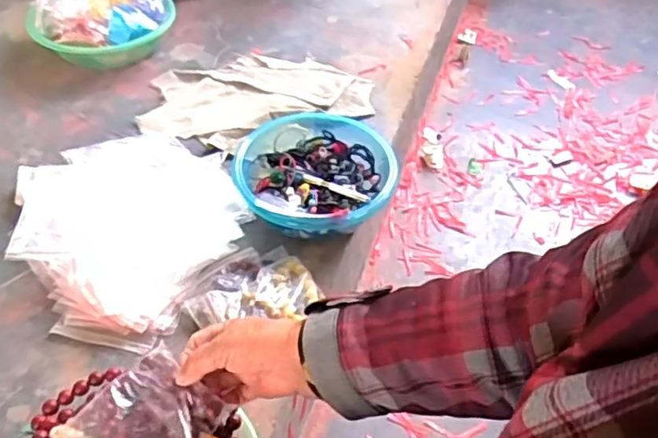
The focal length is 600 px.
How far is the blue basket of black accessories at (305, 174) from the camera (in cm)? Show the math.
Edge pixels: (230, 172), (399, 172)
Physical size ~ 24.4 cm
Size in the image = 399 - 230 = 169 px
Distance = focal length * physical size / size in the image = 600 * 24.4 / 169 = 86.6 cm
